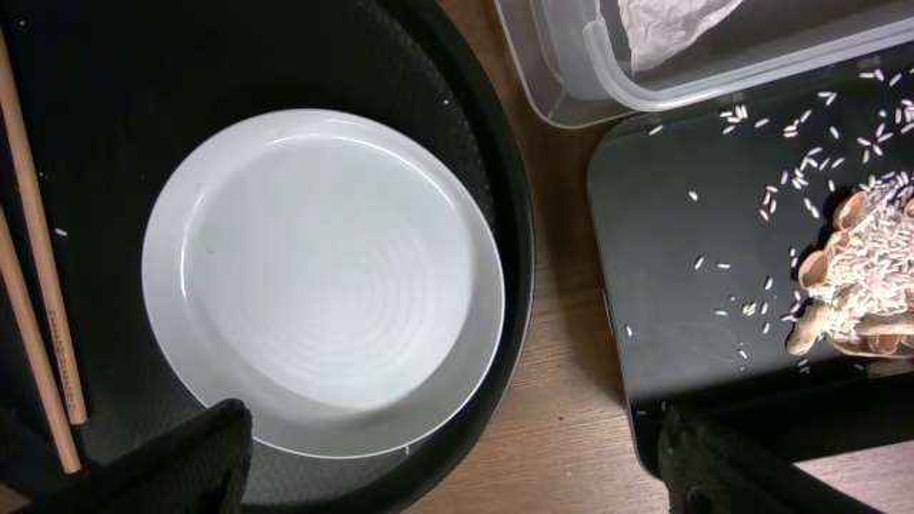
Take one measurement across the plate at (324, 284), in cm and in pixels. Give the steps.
Real size ≈ 18.5 cm
Edge pixels: (170, 180), (478, 385)
Apparent size = √((478 − 170)² + (385 − 180)²) = 370 px
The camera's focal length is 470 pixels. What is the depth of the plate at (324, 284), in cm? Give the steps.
Depth = focal length × real size / apparent size = 470 × 18.5 / 370 = 23.5 cm
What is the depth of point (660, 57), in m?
0.210
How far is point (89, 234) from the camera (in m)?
0.254
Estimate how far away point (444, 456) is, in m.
0.263
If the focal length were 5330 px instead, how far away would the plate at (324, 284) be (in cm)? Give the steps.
Depth = focal length × real size / apparent size = 5330 × 18.5 / 370 = 266.5 cm
